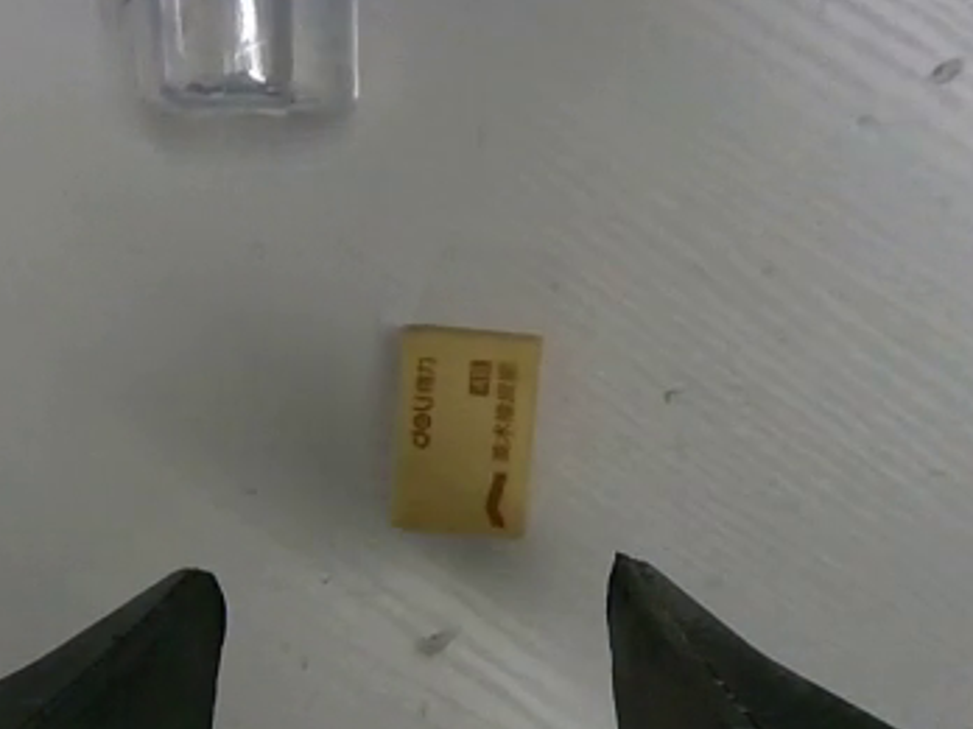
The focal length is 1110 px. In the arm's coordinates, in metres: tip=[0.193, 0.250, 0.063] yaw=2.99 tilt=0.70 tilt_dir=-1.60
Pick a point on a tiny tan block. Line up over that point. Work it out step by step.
Tiny tan block: at (468, 384)
Where the gripper would land: (439, 534)
Gap right in the image ≈ 0.004 m
Gap up in the image ≈ 0.024 m
Image right, in the arm's axes = (cos(yaw), sin(yaw)) = (cos(2.99), sin(2.99)) = (-0.989, 0.151)
Image up, in the arm's axes = (-sin(yaw), cos(yaw)) = (-0.151, -0.989)
Move = gap right × image right + gap up × image up = 0.004 × (-0.989, 0.151) + 0.024 × (-0.151, -0.989) = (-0.008, -0.023) m
Target = tip + move = (0.193, 0.250) + (-0.008, -0.023) = (0.185, 0.227) m
Distance to move = √((-0.008)² + (-0.023)²) = 0.024 m
Already lined up (within 0.02 m)? 0.024 ≥ 0.02, so no
